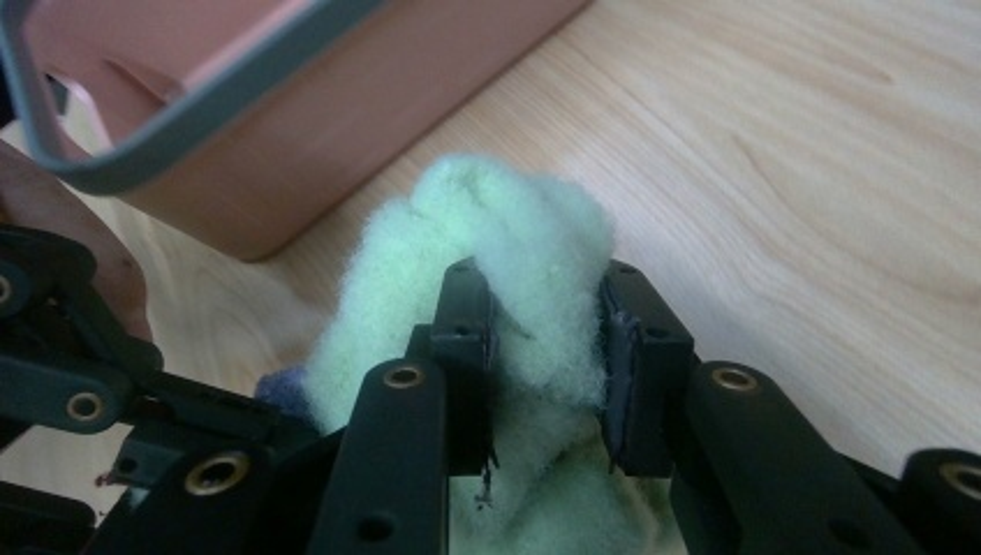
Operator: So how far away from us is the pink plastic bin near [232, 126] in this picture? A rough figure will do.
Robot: About 0.18 meters
